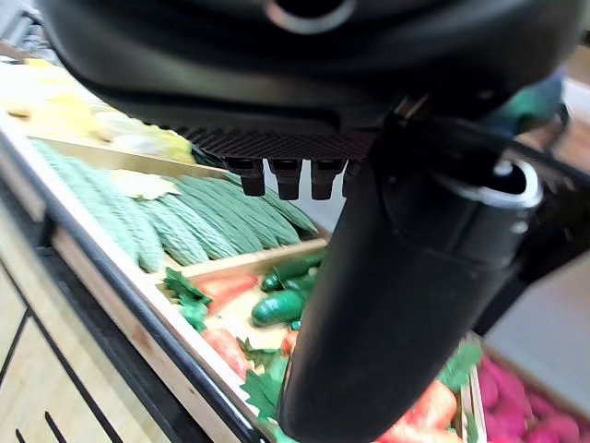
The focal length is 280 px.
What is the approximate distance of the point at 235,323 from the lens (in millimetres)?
386

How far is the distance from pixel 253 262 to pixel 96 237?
22.0cm

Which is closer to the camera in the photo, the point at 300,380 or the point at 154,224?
the point at 300,380

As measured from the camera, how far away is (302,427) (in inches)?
3.62

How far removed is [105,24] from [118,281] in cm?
32.4

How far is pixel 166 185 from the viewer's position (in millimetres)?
544

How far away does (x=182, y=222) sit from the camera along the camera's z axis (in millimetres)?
479

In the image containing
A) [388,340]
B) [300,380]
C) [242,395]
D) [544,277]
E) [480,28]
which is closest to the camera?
[480,28]

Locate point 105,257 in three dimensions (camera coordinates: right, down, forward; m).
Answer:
(-0.232, 0.025, 0.319)

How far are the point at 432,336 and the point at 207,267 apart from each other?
1.269 feet

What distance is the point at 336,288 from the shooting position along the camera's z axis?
2.59 inches

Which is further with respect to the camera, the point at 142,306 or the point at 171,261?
the point at 171,261

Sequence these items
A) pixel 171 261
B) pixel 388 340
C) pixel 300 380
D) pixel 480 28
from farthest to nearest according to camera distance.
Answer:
pixel 171 261, pixel 300 380, pixel 388 340, pixel 480 28

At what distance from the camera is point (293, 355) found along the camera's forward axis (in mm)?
90

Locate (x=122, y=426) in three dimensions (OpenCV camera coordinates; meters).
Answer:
(-0.219, 0.222, 0.327)

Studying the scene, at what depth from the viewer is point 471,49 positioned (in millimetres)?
41

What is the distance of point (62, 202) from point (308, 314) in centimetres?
43.6

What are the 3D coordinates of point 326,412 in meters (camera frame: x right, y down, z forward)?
(0.005, 0.052, 0.083)

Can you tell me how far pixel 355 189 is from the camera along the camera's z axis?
0.061 metres

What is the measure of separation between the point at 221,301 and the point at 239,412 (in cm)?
18.5

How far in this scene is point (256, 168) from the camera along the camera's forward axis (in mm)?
132

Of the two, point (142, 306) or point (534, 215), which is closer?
point (534, 215)

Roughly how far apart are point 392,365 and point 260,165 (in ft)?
0.326
